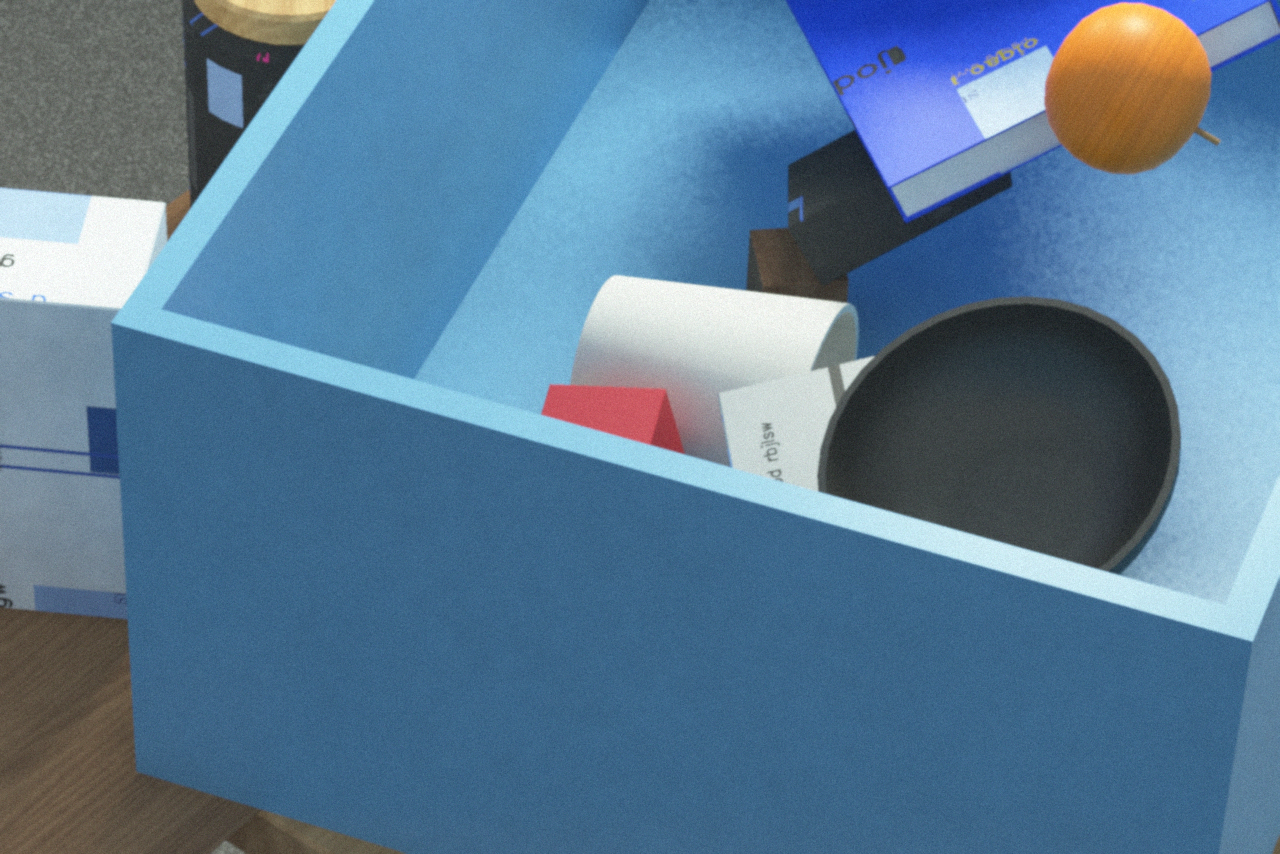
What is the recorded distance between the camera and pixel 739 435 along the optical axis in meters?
1.822

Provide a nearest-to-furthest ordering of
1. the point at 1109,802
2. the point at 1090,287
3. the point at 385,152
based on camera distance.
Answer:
the point at 1109,802, the point at 385,152, the point at 1090,287

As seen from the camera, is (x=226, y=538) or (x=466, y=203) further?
(x=466, y=203)

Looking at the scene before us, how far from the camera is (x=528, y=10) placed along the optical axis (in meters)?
2.006

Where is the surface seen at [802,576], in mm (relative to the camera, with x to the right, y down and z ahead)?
(54, 49, 1640)

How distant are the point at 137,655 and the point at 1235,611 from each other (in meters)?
0.419

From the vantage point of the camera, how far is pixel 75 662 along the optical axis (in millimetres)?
1871

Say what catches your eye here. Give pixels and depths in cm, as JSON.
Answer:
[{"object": "bowl", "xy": [1013, 431], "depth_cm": 174.4}]

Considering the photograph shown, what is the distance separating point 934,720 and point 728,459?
0.845 feet

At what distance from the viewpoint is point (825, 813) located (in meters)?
1.710

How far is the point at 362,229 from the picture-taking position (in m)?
1.875

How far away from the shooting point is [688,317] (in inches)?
74.93

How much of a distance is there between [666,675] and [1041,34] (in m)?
0.360

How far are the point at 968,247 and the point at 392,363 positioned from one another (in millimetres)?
260

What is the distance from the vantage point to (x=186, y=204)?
207.0 centimetres

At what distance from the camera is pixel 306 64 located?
5.868 feet

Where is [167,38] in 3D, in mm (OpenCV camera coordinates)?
(-349, -287, 3672)
